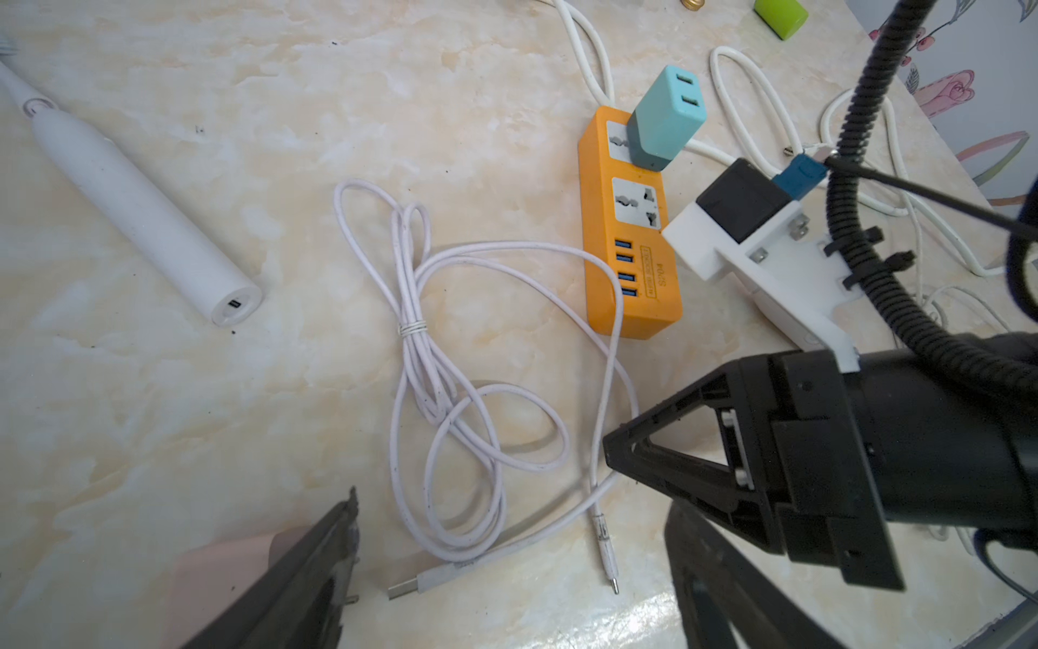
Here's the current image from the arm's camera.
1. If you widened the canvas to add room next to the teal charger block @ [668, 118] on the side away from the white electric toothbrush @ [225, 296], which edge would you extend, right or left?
right
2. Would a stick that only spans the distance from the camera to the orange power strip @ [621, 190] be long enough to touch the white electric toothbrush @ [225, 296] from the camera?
yes
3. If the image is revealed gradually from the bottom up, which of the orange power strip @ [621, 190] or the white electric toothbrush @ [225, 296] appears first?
the white electric toothbrush
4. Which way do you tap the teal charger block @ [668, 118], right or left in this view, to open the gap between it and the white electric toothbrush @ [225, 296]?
right
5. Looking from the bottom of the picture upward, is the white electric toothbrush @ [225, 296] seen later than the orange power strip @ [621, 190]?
no
